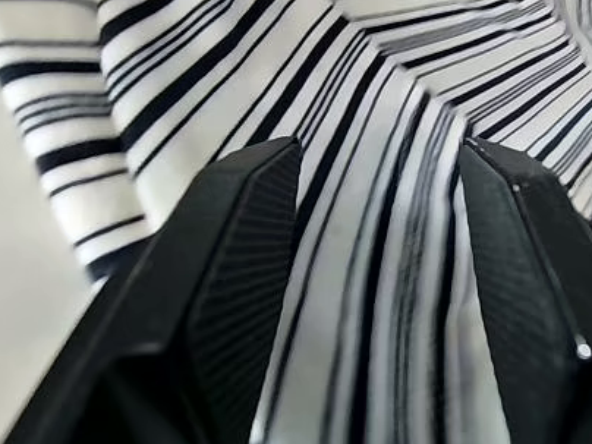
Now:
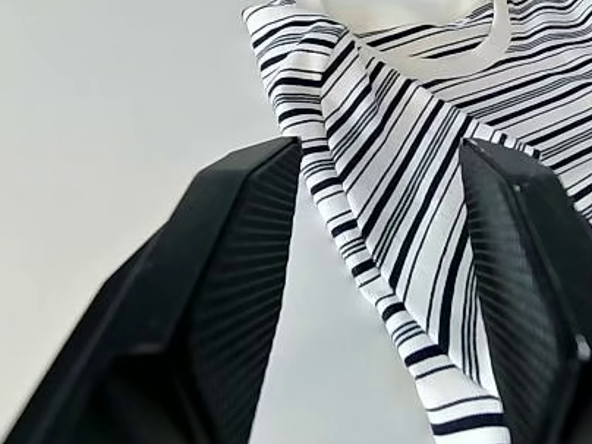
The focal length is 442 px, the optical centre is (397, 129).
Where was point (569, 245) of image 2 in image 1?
on the gripper
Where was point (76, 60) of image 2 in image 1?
out of view
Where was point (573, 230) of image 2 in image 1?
on the gripper
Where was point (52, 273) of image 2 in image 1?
out of view
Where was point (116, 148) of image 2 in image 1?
out of view
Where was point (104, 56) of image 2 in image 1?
out of view
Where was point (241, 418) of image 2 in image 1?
on the gripper
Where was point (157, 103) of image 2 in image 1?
out of view
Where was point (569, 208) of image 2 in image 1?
on the gripper
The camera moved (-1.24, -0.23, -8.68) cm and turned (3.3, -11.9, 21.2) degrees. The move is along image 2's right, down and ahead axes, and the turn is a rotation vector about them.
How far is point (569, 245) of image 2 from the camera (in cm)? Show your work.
In image 1: it moves with the camera, so can't triangulate
Estimated depth ≈ 6.1 cm
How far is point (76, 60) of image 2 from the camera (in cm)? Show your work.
In image 1: out of view, so can't triangulate
Estimated depth ≈ 20.3 cm
